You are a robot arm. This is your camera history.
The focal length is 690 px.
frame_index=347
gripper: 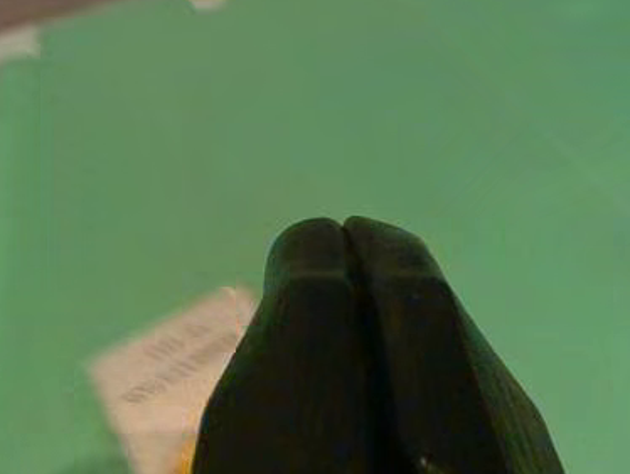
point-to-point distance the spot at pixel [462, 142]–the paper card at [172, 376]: 6 in
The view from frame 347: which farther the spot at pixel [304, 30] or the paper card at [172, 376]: the spot at pixel [304, 30]
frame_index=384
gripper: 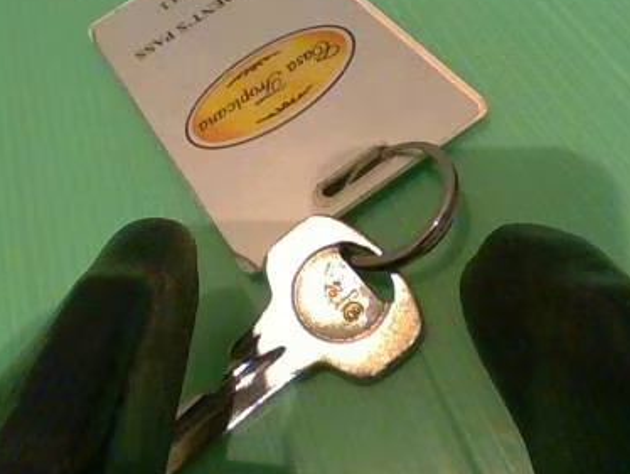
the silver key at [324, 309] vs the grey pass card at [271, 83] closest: the silver key
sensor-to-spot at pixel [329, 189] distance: 5 in
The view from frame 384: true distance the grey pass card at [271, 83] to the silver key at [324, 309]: 2 in
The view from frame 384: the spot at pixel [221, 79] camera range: 6 in
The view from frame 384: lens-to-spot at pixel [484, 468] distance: 4 in
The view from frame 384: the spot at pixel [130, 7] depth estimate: 7 in
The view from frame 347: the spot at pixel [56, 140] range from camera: 13 in
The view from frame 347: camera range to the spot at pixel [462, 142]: 11 in
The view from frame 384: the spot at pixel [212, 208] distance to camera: 5 in
